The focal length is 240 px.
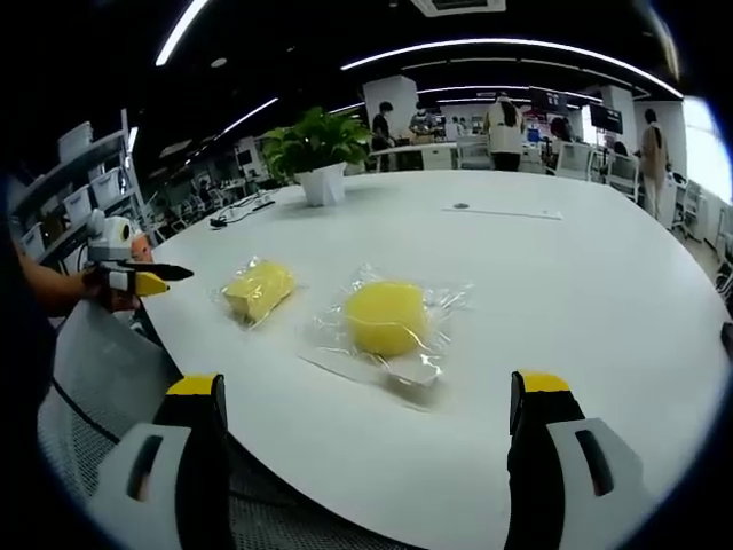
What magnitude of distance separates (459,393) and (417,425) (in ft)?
0.145

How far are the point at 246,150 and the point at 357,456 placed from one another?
6.006 meters

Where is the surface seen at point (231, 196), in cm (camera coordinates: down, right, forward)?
(-171.1, -316.0, 477.3)

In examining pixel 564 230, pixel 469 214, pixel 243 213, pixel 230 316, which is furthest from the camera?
pixel 243 213

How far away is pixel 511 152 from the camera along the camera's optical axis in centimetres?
202.5

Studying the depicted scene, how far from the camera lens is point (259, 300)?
30.4 centimetres

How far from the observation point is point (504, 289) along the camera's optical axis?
26.6 cm

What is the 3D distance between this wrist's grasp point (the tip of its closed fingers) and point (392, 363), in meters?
0.091

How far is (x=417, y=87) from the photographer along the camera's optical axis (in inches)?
175.42

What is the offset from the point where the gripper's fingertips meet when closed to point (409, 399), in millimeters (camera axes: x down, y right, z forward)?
(51, 22, 49)

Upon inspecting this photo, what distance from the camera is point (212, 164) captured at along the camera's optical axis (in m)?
4.585

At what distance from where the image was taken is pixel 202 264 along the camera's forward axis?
0.568 meters

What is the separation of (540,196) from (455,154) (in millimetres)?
2653

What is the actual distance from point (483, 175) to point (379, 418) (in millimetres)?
942

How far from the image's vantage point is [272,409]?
0.601 feet

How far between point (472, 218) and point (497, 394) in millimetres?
398

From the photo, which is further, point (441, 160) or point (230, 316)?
point (441, 160)

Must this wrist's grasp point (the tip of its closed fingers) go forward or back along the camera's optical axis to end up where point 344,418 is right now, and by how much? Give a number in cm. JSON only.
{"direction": "forward", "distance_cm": 4.3}

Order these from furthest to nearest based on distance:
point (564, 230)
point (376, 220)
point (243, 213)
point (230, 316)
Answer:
point (243, 213), point (376, 220), point (564, 230), point (230, 316)

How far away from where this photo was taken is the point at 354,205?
2.315ft

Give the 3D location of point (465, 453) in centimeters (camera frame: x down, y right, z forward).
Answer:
(13.0, 6.9, 12.4)

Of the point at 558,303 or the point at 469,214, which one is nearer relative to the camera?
the point at 558,303

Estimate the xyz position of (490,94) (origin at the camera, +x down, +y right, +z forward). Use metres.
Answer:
(-4.173, 2.903, 4.041)

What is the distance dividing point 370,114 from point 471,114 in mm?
2422

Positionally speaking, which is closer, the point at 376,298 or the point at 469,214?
the point at 376,298

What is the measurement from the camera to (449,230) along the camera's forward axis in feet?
1.435

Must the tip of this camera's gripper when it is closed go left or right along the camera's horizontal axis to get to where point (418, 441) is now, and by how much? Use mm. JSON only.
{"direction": "right", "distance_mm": 26}
